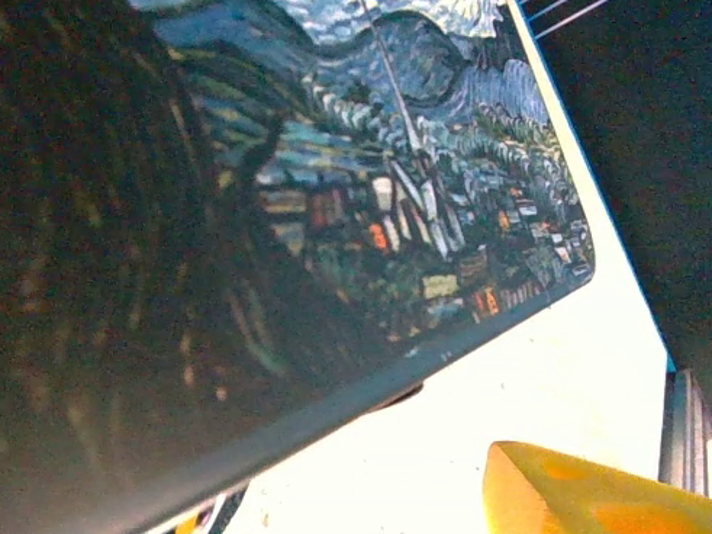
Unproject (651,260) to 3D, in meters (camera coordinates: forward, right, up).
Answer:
(0.583, 0.294, 0.007)

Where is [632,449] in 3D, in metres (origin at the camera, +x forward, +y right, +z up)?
(0.362, 0.171, -0.113)

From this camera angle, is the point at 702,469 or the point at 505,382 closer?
the point at 505,382

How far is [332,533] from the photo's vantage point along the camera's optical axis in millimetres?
141

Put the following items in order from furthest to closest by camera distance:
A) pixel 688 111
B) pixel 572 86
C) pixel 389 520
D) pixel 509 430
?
pixel 572 86, pixel 688 111, pixel 509 430, pixel 389 520

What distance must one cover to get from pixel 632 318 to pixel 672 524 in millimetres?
443

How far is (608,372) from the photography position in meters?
0.372

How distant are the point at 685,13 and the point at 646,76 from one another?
56 mm

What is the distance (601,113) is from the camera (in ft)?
1.846

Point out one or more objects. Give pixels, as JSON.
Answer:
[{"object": "box wall", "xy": [328, 192]}]

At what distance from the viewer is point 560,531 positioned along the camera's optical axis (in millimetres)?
68

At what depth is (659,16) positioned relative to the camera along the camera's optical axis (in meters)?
0.517

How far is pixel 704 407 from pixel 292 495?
0.588m

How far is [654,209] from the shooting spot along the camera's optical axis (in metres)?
0.567

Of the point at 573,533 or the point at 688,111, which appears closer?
the point at 573,533

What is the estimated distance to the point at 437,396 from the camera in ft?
0.656

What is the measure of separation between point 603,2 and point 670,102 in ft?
0.363

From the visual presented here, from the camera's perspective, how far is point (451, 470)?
193mm
